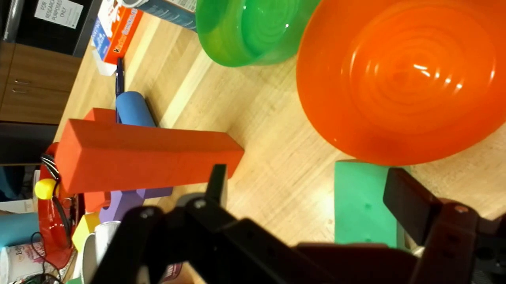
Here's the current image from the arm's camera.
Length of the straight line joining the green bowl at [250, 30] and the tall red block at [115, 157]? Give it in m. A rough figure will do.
0.18 m
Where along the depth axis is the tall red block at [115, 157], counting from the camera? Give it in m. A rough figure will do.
0.19 m
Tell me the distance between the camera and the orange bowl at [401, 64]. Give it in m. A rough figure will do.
0.19 m
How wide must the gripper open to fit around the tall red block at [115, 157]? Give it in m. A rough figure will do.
0.05 m
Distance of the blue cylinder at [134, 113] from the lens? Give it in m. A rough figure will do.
0.38 m
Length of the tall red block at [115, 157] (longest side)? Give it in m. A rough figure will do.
0.15 m
